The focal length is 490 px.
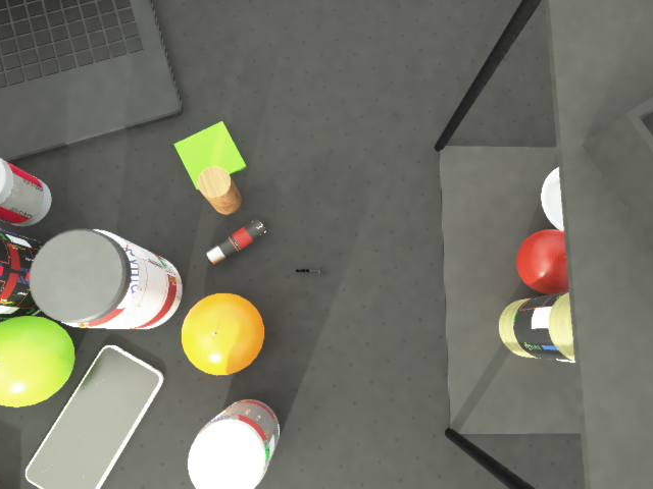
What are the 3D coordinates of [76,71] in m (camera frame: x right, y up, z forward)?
(-0.278, 0.192, 0.554)

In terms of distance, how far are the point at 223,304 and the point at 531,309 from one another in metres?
0.283

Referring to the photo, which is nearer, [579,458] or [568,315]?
[568,315]

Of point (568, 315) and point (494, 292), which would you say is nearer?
point (568, 315)

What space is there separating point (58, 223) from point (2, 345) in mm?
148

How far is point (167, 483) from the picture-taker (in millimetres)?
490

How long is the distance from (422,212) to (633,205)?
29.1cm

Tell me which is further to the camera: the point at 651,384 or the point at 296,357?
the point at 296,357

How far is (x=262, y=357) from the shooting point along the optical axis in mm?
513

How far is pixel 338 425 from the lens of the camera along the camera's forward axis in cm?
50.1

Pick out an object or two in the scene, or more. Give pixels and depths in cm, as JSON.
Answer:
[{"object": "tile", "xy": [209, 152], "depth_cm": 54.7}, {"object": "jar", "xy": [235, 447], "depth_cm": 38.1}, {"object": "cylinder", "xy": [219, 189], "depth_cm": 47.5}]

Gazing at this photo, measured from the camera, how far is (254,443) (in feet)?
1.251

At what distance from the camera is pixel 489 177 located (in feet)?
1.788

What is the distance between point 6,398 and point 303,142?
1.236 ft

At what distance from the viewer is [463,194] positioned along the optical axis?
0.541 m

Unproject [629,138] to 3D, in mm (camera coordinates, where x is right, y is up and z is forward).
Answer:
(147, 52, 236)

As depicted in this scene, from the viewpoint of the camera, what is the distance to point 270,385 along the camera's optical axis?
50.7 cm

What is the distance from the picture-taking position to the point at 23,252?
1.528 ft
